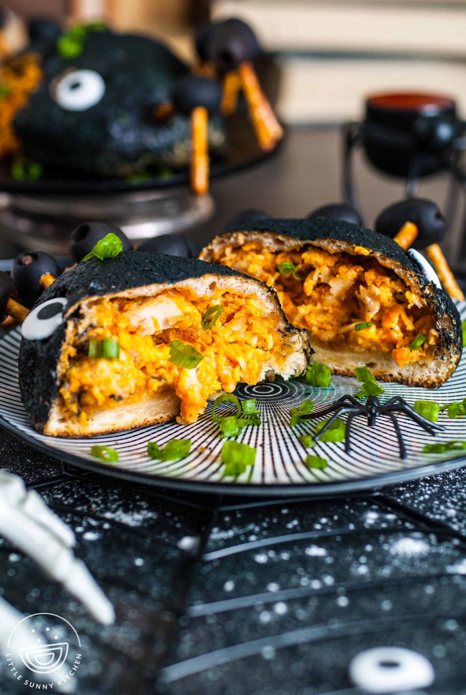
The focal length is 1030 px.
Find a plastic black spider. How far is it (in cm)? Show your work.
Position in the image: (371, 416)
Edges: (302, 415), (442, 424)
Size in pixels = √((442 - 302)² + (424 - 415)²) = 140 px
True size ≈ 3.7 cm
Distance from the camera = focal length · true size / size in pixels = 1030 · 3.7 / 140 = 27.2 cm
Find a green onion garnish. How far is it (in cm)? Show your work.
Position in the image: (238, 417)
Edges: (213, 421), (259, 410)
Size in pixels = √((259 - 213)² + (421 - 410)²) = 47 px
True size ≈ 1.2 cm
Distance from the camera = focal length · true size / size in pixels = 1030 · 1.2 / 47 = 26.3 cm
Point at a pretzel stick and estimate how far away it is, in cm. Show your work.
Position in the image: (199, 150)
Edges: (199, 106), (199, 193)
Size in pixels = 193 - 106 = 87 px
True size ≈ 3.8 cm
Distance from the camera = focal length · true size / size in pixels = 1030 · 3.8 / 87 = 45.0 cm
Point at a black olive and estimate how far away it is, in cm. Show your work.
Position in the image: (417, 217)
Edges: (378, 216), (447, 226)
Size in pixels = √((447 - 378)² + (226 - 216)²) = 70 px
True size ≈ 2.2 cm
Distance from the camera = focal length · true size / size in pixels = 1030 · 2.2 / 70 = 32.4 cm
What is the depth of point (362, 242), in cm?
29.4
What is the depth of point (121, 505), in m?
0.255
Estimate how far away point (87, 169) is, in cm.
48.4
